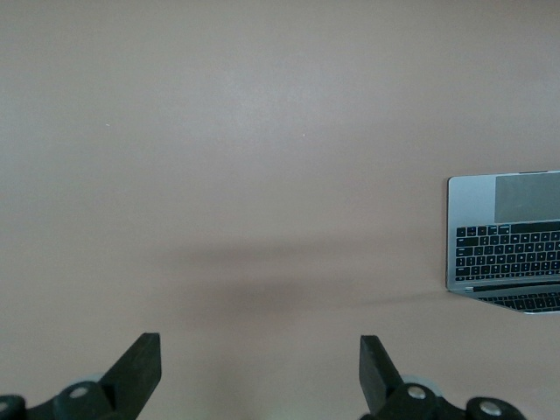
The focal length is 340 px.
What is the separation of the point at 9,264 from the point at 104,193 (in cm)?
21.5

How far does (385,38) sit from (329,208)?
0.978 feet

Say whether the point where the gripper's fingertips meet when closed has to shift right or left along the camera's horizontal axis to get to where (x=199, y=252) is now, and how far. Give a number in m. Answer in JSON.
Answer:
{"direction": "left", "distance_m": 0.137}

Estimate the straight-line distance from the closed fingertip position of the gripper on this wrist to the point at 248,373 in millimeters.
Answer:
529

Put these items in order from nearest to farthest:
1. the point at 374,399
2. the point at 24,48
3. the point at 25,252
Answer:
the point at 374,399, the point at 24,48, the point at 25,252

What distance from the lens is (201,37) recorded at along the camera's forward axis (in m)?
0.549

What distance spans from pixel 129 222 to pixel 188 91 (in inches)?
9.72

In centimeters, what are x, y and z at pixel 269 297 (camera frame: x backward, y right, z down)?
(-61.4, -2.3, 15.1)

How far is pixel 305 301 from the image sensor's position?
0.617 m

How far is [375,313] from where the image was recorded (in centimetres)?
62.5

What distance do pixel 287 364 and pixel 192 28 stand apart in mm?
610

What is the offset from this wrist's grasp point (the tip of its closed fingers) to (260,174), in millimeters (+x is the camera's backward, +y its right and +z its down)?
(-419, -28, -130)

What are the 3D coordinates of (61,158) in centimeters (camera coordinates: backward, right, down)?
(-56.9, -37.4, -9.3)

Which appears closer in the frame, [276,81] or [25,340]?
[276,81]

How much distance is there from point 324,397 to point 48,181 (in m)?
0.633

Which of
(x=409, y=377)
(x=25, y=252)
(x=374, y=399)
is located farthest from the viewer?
(x=409, y=377)

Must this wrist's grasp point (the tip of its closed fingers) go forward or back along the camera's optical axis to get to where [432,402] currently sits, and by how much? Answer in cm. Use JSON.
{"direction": "back", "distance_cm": 6.4}

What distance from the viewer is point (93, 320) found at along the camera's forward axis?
24.04 inches

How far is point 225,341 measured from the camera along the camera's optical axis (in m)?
0.624

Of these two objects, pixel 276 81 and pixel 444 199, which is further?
pixel 444 199

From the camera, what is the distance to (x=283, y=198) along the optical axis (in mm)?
590

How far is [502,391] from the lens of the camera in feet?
2.146

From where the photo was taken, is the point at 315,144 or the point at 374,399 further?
the point at 315,144

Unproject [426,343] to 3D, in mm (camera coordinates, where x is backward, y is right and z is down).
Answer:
(-636, 272, 245)

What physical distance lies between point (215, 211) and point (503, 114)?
52.6 cm

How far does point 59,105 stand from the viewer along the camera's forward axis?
55.7cm

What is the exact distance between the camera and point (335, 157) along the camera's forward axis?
583mm
